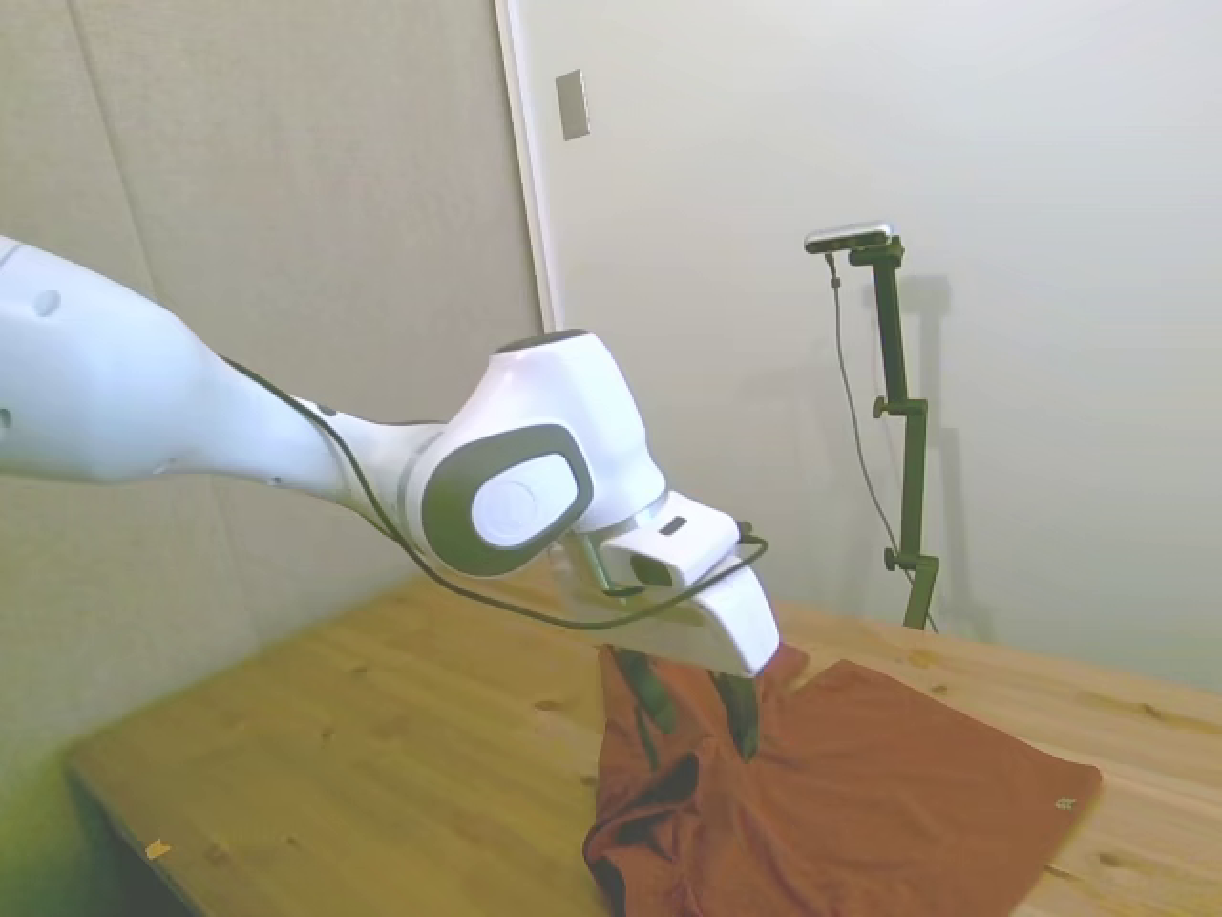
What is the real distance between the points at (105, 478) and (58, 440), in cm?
3.5
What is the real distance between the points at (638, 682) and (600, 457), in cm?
23.2
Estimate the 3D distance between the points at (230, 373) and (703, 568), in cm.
31.1
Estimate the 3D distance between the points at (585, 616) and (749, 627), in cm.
17.0
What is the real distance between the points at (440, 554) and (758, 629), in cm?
21.3
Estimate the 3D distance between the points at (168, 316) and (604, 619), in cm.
37.1
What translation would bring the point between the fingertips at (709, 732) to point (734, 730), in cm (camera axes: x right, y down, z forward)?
1.2, -1.8, -4.7
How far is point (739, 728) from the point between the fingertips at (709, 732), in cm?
6.0
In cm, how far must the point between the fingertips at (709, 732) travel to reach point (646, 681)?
6.4
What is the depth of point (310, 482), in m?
0.513
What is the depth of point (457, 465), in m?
0.449
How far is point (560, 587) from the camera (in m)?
0.631
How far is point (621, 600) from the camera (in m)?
0.581
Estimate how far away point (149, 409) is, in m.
0.367
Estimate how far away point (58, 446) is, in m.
0.346
